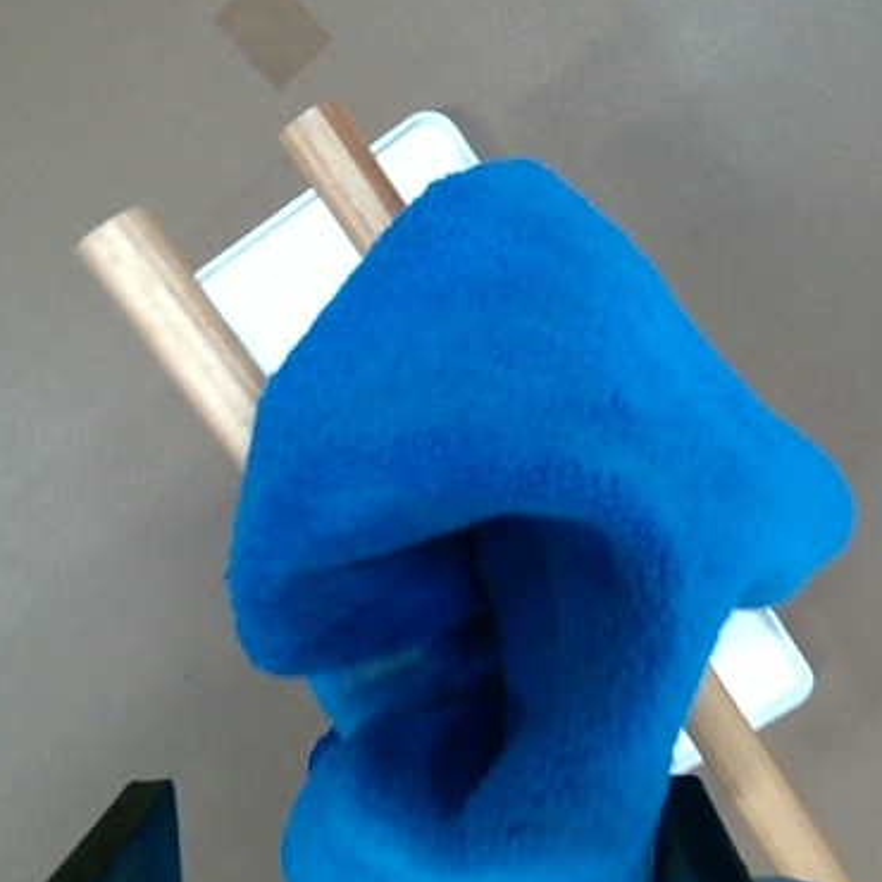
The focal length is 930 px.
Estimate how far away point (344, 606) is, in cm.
15.2
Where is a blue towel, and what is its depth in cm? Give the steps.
Position in the image: (520, 640)
Endpoints: (248, 465), (708, 656)
Apparent size = √((708 − 248)² + (656 − 465)²) = 498 px
Actual size ≈ 7.6 cm
Depth = focal length × actual size / apparent size = 930 × 7.6 / 498 = 14.2 cm
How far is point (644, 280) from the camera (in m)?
0.155
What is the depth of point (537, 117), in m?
0.295
